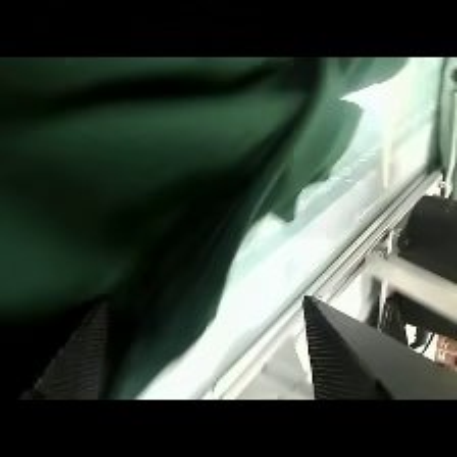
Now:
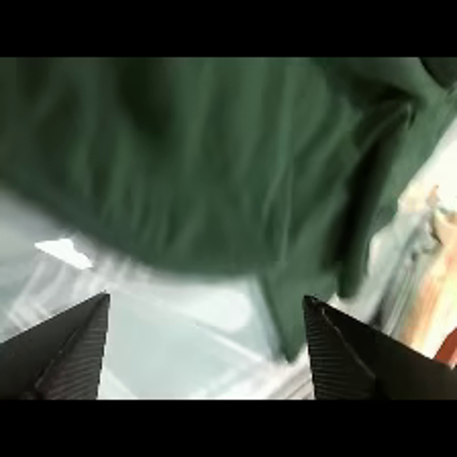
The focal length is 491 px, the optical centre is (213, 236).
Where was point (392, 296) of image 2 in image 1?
[442, 130]
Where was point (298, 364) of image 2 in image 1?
[342, 229]
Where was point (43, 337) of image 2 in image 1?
on the gripper
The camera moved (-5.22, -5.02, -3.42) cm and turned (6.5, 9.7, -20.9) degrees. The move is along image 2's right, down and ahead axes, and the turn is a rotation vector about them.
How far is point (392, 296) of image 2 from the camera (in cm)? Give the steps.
In image 1: (442, 130)
Lens distortion: small
Without the rotation = (442, 130) rotated by (-6.5, -9.7, 20.9) degrees = (358, 258)
Disparity in y = 258 - 296 = -38 px
Pixels from centre = 258 - 236 = 22 px
Depth = (focal length * move down - pixels from centre * move ahead) / disparity = (491 * (-5.02) - 22 * (-3.42)) / (-38) = (-2464.82 - (-75.24)) / (-38) = -2389.58 / (-38) = 62.9 cm
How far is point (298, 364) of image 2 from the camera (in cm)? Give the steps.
In image 1: (342, 229)
Lens distortion: small
Without the rotation = (342, 229) rotated by (-6.5, -9.7, 20.9) degrees = (243, 314)
Disparity in x = 243 - 298 = -55 px
Pixels from centre = 243 - 213 = 30 px
Depth = (focal length * move right - pixels from centre * move ahead) / disparity = (491 * (-5.22) - 30 * (-3.42)) / (-55) = (-2563.02 - (-102.6)) / (-55) = -2460.42 / (-55) = 44.7 cm
